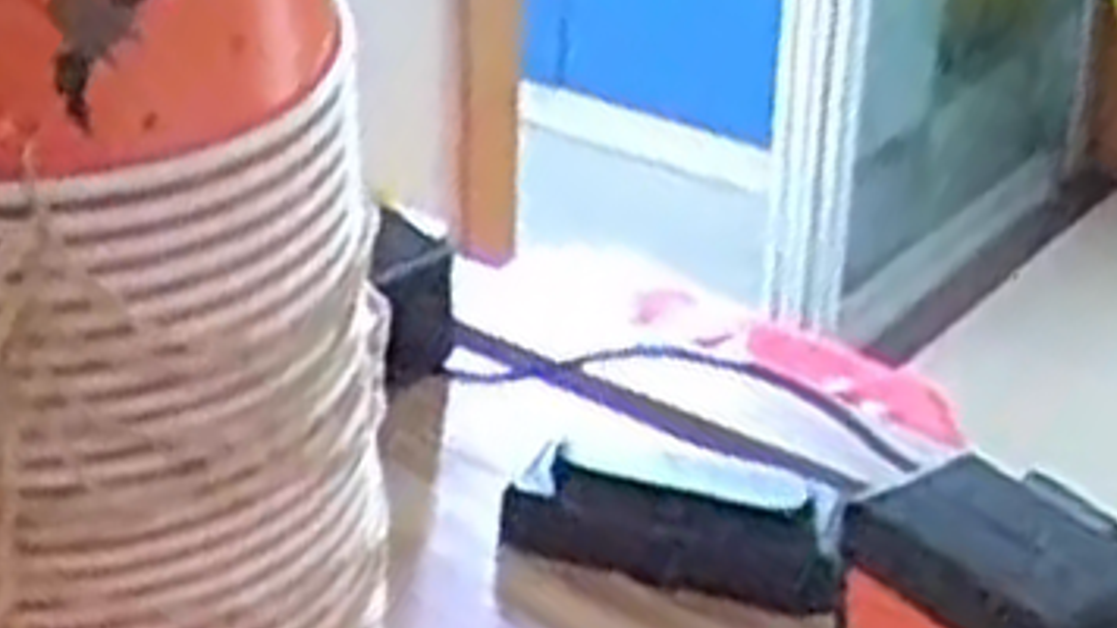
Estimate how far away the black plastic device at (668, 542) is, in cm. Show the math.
Opposite edges: (500, 501), (837, 563)
Real span ≈ 10.8 cm
Span in the image = √((837 - 500)² + (563 - 501)²) = 343 px
Focal length ≈ 2300 px
Depth = focal length × real span / span in the image = 2300 × 10.8 / 343 = 72.4 cm
